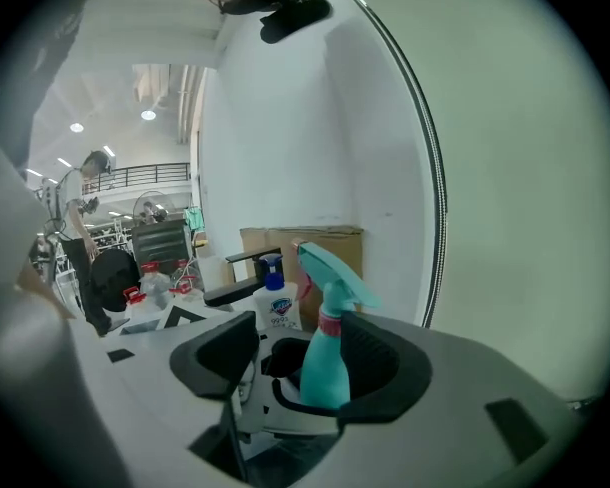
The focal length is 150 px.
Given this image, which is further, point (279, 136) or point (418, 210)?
point (279, 136)

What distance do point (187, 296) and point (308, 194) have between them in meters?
0.931

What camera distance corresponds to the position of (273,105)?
365 mm

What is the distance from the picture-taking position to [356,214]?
0.237 meters

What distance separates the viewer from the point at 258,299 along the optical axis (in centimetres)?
22.5

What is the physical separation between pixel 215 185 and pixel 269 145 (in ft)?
3.123

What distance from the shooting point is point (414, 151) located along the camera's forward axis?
0.481 ft

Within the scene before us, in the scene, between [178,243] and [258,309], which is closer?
[258,309]

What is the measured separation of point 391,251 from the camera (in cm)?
20.0

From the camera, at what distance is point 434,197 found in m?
0.159

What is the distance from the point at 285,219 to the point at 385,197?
0.280m

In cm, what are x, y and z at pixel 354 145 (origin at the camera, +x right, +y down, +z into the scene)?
(8.0, -15.6, 20.9)

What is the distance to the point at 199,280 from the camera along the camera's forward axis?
3.387 feet

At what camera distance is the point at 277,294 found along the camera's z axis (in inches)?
9.11

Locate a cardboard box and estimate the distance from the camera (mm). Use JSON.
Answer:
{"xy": [342, 243], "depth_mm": 252}

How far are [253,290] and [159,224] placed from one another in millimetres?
1400

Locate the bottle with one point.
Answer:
(325, 369)

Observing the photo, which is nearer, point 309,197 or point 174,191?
point 309,197

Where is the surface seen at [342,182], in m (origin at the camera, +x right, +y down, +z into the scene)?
(0.069, -0.111, 0.259)
